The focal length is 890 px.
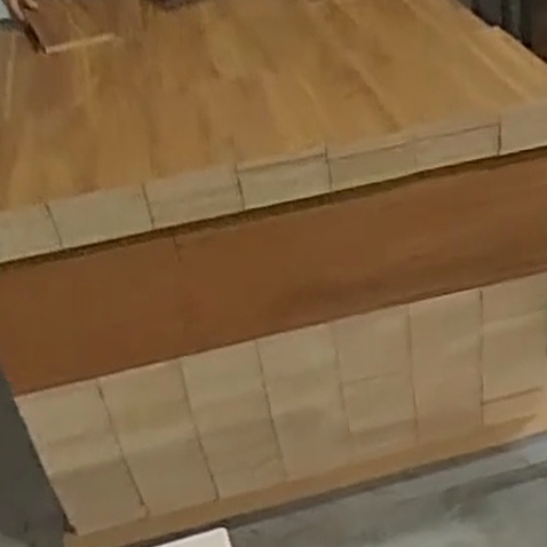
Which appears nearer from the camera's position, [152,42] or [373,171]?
[373,171]

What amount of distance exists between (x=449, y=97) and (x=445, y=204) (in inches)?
7.59

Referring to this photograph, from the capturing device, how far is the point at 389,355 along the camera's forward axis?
172.6cm

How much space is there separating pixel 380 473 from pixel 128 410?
561 millimetres

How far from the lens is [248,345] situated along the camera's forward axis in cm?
160.6

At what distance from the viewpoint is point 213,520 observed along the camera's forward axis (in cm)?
180.9

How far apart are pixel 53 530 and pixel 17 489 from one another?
0.138m

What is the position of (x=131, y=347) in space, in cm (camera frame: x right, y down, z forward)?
(-24.8, 13.0, 155.3)

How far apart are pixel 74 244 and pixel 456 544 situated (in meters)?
1.017

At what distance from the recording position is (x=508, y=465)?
194.0 centimetres

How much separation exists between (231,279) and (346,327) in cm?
26.8

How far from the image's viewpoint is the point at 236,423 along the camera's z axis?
1.687 meters

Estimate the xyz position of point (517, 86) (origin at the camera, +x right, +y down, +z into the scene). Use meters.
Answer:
(0.403, -0.307, 1.469)

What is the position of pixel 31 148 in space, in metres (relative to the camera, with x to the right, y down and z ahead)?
(-0.422, -0.217, 1.593)

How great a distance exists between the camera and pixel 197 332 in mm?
1563

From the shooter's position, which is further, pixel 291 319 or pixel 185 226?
pixel 291 319

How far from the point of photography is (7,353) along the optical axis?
1520mm

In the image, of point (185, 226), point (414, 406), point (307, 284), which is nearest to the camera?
point (185, 226)

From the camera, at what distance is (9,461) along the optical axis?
2296 millimetres

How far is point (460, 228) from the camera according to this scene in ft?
5.257

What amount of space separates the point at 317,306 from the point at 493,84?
48.5cm

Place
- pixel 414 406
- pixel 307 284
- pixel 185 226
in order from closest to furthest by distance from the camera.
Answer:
pixel 185 226, pixel 307 284, pixel 414 406

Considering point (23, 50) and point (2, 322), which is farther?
point (23, 50)
